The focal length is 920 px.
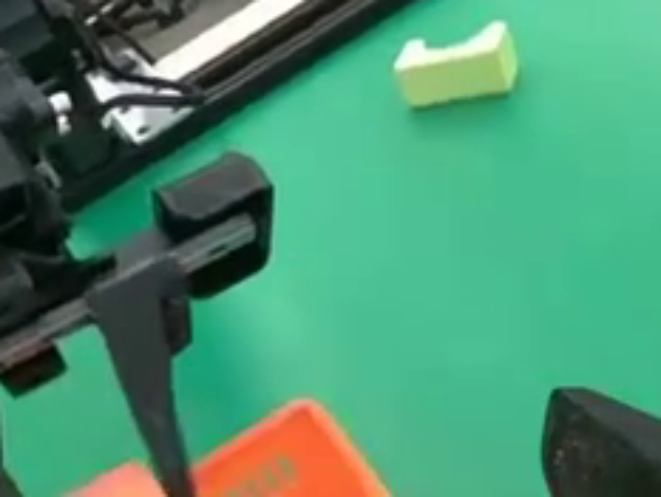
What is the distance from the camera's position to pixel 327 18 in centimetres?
66.4

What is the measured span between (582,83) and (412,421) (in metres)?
0.230

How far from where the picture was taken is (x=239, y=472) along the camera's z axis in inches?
12.41

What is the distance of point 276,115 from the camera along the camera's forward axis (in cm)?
61.5

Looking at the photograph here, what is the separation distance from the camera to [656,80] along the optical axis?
1.605 feet

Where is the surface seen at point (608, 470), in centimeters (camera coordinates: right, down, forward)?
(2.7, 2.2, 9.7)

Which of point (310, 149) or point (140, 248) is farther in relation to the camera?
point (310, 149)

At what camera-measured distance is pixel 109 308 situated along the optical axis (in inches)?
10.30

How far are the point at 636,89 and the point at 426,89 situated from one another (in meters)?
0.113

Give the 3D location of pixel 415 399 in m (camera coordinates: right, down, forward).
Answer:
(0.032, 0.061, 0.380)

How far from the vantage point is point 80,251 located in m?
0.576

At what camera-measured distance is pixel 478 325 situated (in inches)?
15.80

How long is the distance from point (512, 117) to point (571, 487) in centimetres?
42.5

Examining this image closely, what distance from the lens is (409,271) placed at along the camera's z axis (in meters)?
0.445

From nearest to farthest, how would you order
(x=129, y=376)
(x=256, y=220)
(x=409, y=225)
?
(x=129, y=376)
(x=256, y=220)
(x=409, y=225)

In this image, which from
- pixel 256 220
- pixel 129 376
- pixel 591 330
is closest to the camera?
pixel 129 376

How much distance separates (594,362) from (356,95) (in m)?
0.281

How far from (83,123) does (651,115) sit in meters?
0.350

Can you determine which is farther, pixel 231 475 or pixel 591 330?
pixel 591 330

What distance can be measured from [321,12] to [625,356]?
405 millimetres

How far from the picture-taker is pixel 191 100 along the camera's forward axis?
2.104 ft

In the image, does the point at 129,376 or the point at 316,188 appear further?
the point at 316,188

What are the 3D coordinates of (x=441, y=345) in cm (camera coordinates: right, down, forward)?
(4.5, 4.1, 40.0)
